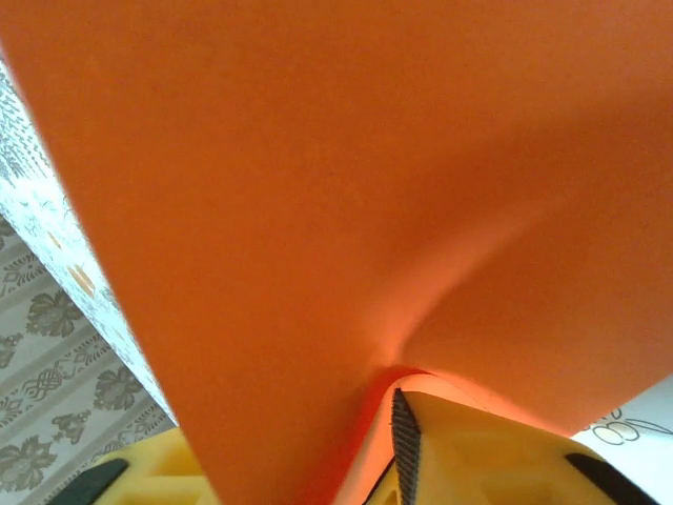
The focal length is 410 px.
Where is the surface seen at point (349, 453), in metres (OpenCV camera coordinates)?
(0.002, 0.041, 0.084)

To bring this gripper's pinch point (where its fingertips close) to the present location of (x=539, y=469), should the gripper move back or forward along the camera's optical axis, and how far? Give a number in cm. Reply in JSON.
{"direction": "back", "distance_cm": 3.5}

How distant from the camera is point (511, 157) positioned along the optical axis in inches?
2.54

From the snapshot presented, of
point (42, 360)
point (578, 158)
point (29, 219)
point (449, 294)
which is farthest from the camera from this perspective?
point (42, 360)

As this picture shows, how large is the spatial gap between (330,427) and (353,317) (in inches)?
0.87

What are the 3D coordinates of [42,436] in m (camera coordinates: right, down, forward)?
(-0.399, 0.247, 0.545)

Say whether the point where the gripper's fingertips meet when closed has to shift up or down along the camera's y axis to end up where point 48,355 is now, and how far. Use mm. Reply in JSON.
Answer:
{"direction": "down", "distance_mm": 106}

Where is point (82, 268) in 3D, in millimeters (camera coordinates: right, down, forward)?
(-214, 14, 338)

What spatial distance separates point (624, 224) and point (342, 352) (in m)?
0.051

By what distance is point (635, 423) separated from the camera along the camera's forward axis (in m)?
0.076

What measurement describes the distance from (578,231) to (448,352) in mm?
35

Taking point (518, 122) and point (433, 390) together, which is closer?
point (518, 122)

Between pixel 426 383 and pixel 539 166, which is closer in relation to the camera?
pixel 539 166

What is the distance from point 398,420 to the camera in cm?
8.5

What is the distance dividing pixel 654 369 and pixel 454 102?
56 millimetres

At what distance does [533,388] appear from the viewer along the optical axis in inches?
3.33

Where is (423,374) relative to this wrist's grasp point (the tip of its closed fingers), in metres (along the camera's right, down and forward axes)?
(0.017, -0.009, -0.005)

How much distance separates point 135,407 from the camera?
625 millimetres

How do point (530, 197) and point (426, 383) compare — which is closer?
point (530, 197)

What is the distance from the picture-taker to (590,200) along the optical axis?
0.063 metres

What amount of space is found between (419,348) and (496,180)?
0.038m

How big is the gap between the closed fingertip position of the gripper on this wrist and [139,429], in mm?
661

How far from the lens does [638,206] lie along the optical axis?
0.060m

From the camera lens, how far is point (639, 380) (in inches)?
2.78

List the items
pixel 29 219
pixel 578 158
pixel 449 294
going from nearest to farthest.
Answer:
pixel 578 158 < pixel 449 294 < pixel 29 219

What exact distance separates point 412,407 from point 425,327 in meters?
0.016

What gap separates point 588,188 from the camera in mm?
63
